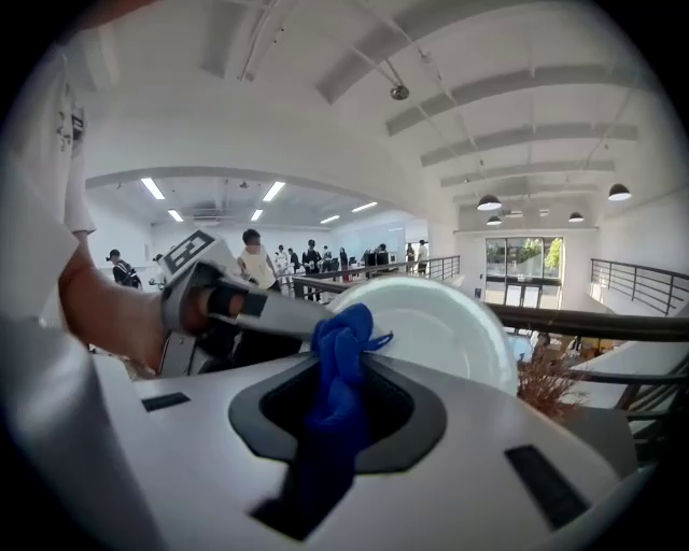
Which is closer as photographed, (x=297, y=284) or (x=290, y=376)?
(x=290, y=376)

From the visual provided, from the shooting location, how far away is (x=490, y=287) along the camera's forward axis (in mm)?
5020

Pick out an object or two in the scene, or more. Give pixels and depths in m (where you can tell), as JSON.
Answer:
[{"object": "plate", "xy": [441, 322]}, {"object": "cloth", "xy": [339, 365], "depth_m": 0.086}]

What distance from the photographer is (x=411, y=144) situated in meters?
2.84

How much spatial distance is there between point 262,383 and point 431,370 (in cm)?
8.1

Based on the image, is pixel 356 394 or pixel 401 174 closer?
pixel 356 394

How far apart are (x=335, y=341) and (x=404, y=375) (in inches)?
1.68

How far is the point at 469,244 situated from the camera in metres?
5.48

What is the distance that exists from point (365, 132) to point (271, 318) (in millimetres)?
3352

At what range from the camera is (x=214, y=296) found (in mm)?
108

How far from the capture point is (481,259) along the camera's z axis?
5222 millimetres

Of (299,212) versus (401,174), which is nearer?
(401,174)

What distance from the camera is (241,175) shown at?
1410 millimetres

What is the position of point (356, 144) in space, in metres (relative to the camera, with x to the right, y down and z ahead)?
(0.202, -2.071, 2.224)

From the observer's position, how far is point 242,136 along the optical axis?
1240 mm

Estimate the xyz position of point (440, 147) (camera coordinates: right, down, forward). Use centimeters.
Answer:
(219.4, -284.5, 283.3)

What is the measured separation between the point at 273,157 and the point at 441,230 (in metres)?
5.09

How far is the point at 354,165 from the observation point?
2221 millimetres
